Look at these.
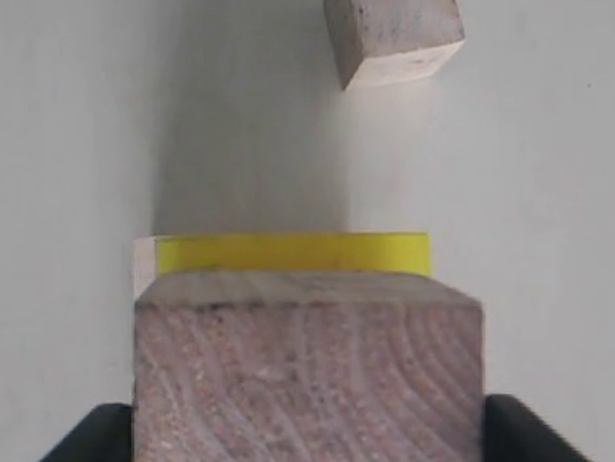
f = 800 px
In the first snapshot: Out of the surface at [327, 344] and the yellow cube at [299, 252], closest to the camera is the surface at [327, 344].
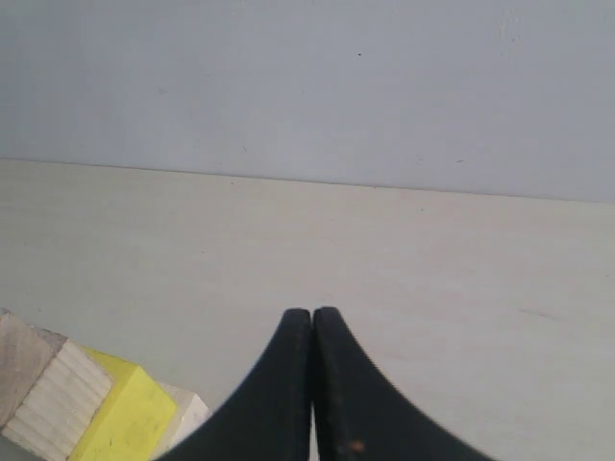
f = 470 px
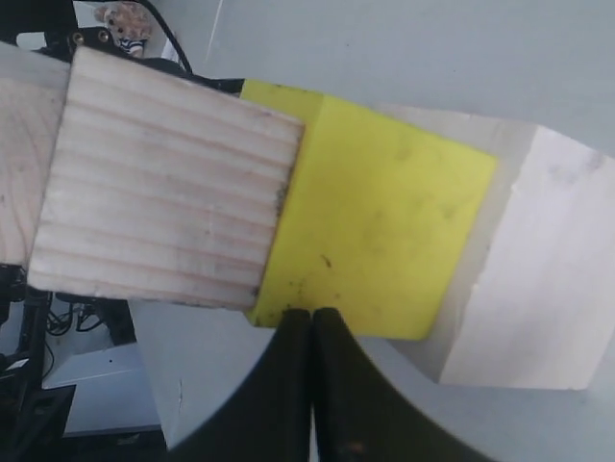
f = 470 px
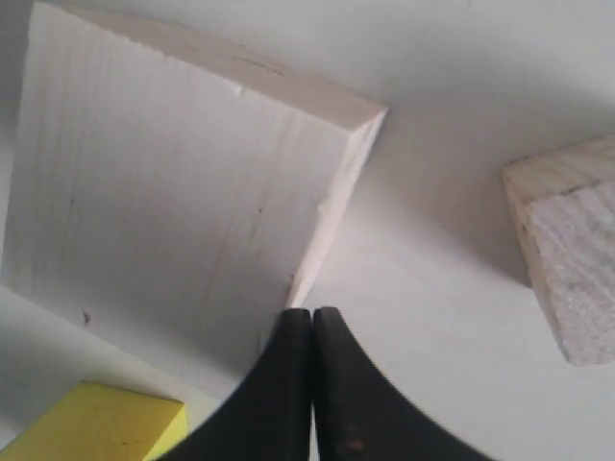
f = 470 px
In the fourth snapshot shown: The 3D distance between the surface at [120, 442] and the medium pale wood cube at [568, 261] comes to 19.9 centimeters.
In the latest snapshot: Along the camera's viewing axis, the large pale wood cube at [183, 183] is 11.3 centimeters out.
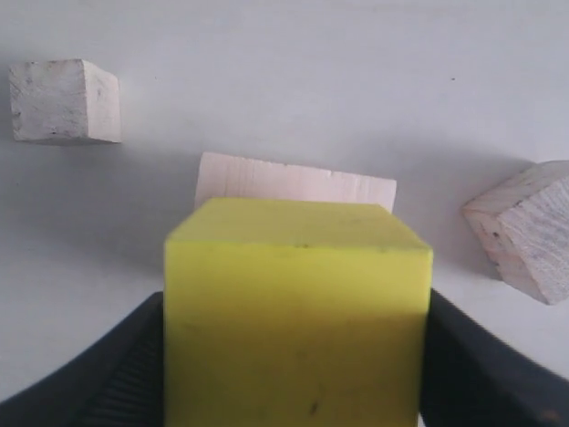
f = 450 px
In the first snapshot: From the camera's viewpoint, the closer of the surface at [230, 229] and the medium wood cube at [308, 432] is the medium wood cube at [308, 432].
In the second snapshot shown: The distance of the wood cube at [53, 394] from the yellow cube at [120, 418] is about 5.4 centimeters.
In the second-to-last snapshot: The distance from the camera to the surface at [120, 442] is 21.5 centimeters.
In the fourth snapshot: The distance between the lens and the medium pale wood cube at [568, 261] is 12.2 centimeters.
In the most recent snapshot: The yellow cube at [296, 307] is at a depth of 9.4 centimeters.
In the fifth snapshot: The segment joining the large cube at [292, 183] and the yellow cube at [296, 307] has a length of 9.0 centimeters.
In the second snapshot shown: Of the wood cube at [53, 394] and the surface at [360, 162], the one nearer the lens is the wood cube at [53, 394].
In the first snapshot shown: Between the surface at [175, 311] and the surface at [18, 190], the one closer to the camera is the surface at [175, 311].
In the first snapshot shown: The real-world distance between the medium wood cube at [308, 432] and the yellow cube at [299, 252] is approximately 7.3 centimeters.
